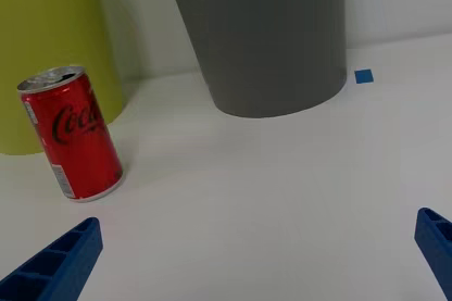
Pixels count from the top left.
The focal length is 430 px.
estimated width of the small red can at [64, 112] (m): 0.05
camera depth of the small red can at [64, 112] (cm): 32
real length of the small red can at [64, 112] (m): 0.11
